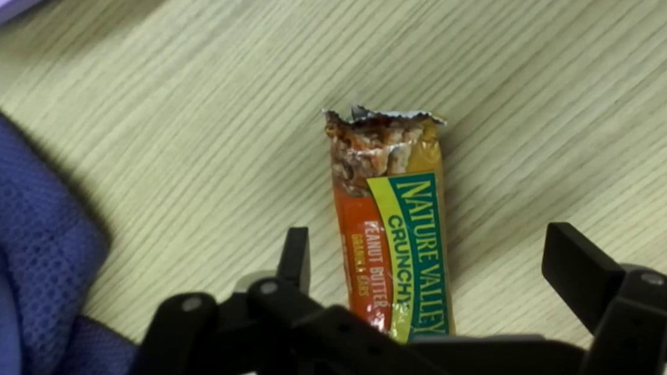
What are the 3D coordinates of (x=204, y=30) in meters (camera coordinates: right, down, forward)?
(-0.054, -0.066, 0.187)

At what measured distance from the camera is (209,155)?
0.195m

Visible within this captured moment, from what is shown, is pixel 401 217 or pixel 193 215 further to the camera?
pixel 193 215

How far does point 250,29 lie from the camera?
18.5cm

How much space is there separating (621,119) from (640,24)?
0.120ft

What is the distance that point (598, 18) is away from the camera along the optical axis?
0.171 metres

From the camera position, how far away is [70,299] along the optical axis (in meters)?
0.189

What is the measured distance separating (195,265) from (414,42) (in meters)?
0.137

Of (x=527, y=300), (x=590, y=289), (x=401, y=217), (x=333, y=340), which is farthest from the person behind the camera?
(x=527, y=300)

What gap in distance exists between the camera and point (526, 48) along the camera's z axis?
17.5 cm

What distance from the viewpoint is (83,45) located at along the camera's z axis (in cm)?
19.5

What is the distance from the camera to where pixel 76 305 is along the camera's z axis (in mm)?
193

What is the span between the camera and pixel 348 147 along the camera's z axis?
16.4 cm

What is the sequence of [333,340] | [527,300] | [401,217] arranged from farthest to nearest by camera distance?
[527,300]
[401,217]
[333,340]

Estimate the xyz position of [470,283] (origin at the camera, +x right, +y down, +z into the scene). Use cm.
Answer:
(6.0, 4.3, 19.1)

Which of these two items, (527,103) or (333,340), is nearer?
(333,340)

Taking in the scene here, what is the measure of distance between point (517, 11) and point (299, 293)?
0.140 metres

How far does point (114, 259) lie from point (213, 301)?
119mm

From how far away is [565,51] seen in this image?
17.4 centimetres

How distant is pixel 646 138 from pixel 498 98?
0.062 metres

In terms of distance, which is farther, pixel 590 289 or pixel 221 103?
pixel 221 103

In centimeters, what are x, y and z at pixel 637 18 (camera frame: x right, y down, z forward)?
(11.8, -6.6, 16.9)

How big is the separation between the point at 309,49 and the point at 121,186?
0.104 metres
